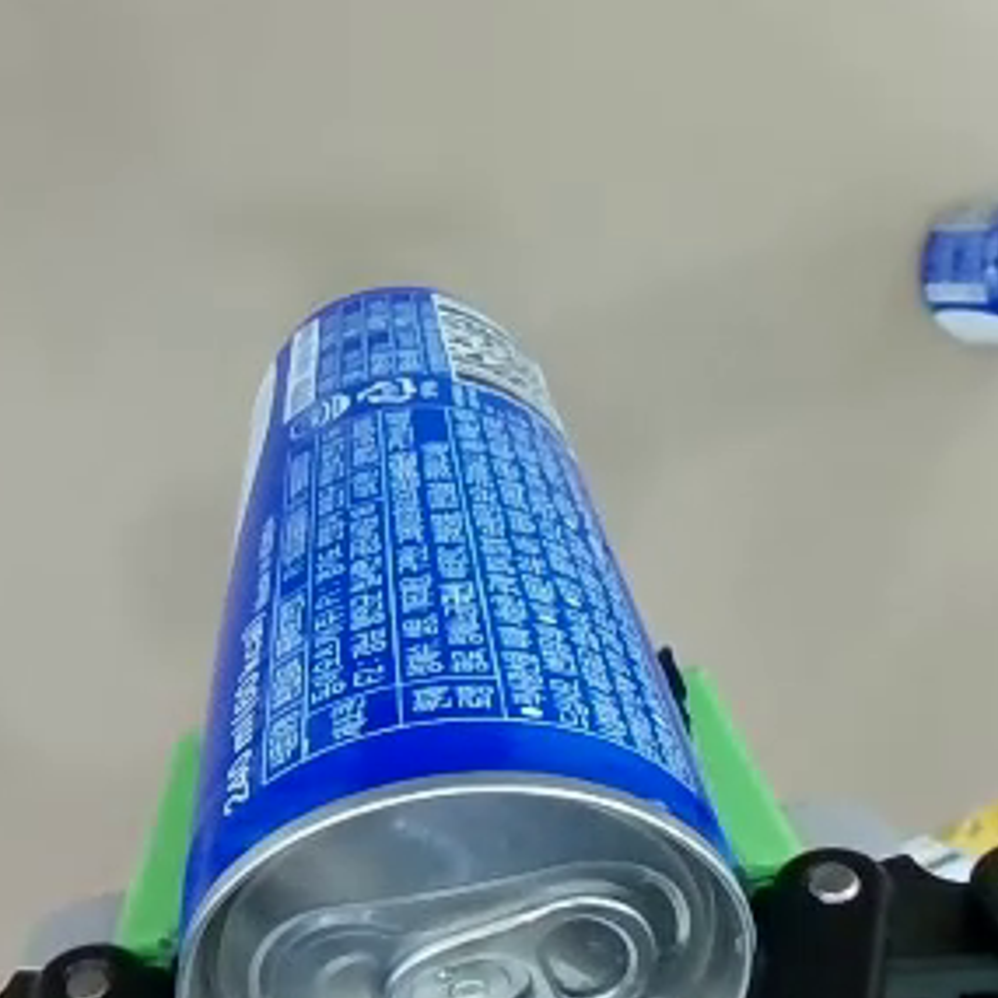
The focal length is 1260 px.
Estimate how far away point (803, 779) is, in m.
0.43
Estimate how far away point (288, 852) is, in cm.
10.1
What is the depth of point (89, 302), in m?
0.39
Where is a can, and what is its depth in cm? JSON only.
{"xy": [470, 933], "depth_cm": 10.5}
